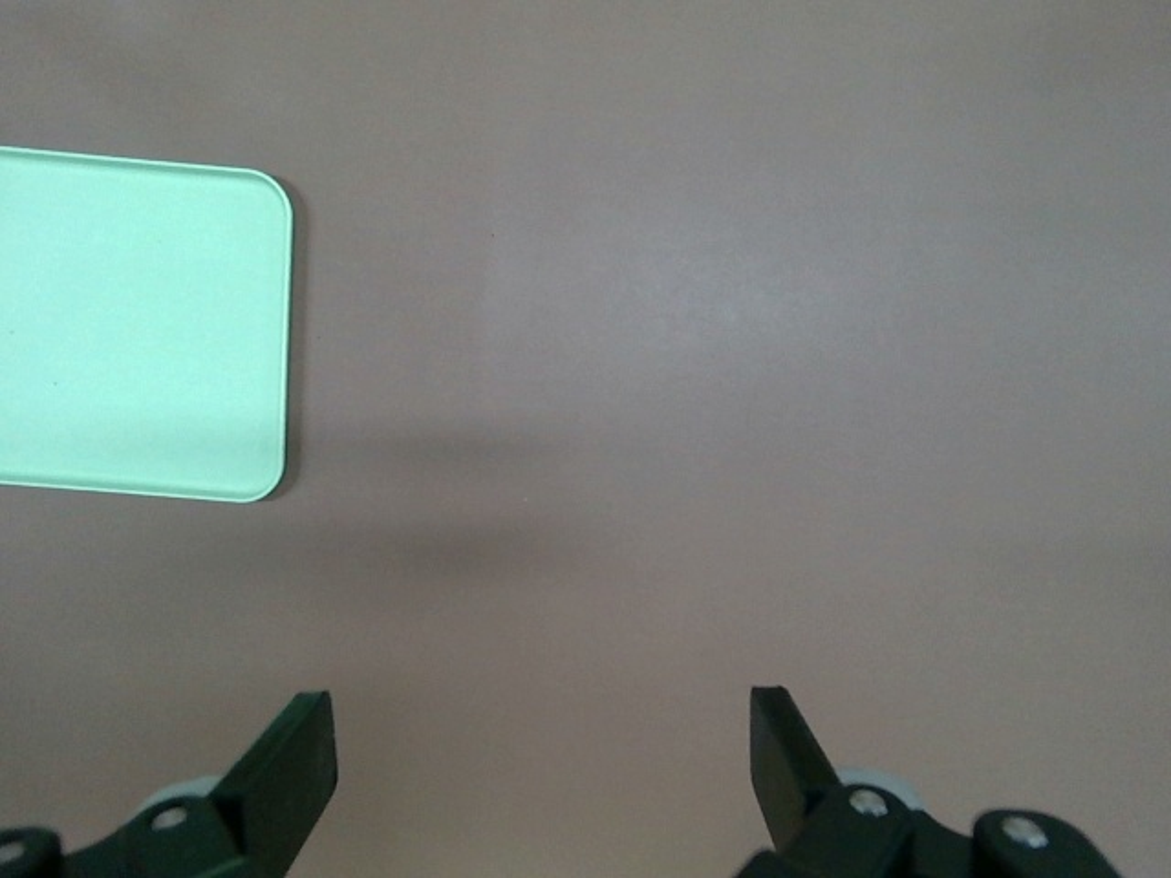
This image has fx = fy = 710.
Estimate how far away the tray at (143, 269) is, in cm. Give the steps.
Actual span ≈ 26.8 cm
Opposite edges: (136, 493), (147, 161)
Apparent span = √((147 - 136)² + (493 - 161)²) = 332 px
Distance = focal length × actual span / apparent span = 710 × 26.8 / 332 = 57.3 cm
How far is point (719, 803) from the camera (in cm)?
62.8
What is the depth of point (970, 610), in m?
0.609
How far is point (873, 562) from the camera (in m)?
0.602
